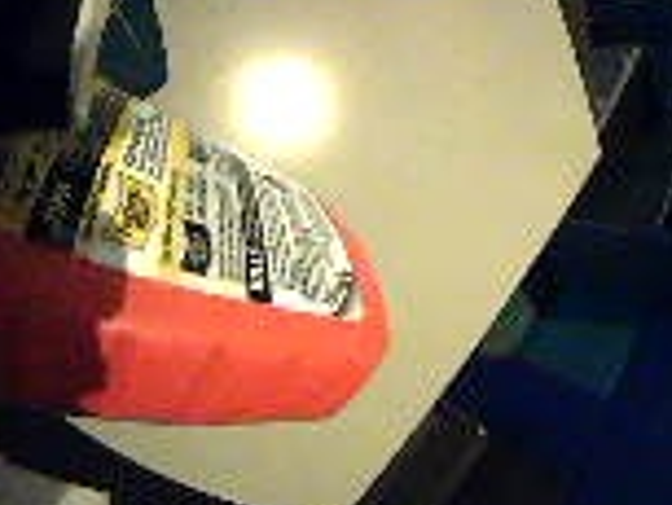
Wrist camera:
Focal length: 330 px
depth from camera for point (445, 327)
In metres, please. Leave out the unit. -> 0.42
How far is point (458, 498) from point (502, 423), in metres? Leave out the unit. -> 0.39
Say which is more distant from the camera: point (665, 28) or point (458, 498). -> point (665, 28)
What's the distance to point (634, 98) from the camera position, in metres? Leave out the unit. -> 1.25
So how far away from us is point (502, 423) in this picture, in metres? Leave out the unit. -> 1.25
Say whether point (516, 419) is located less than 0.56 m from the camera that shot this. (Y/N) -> N.
